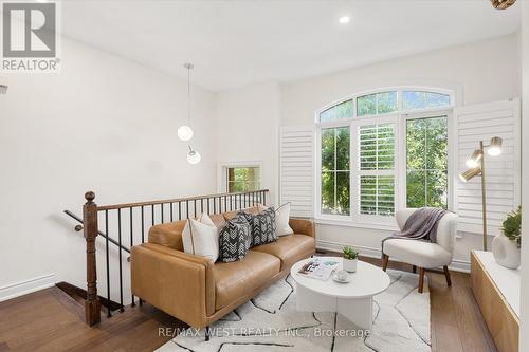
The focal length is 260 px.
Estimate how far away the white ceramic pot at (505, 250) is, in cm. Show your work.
Edge pixels: (501, 231), (501, 265)
True size ≈ 29.8 cm
Size in the image = 265 - 231 = 34 px
Depth = focal length * true size / size in the image = 260 * 29.8 / 34 = 227.9 cm
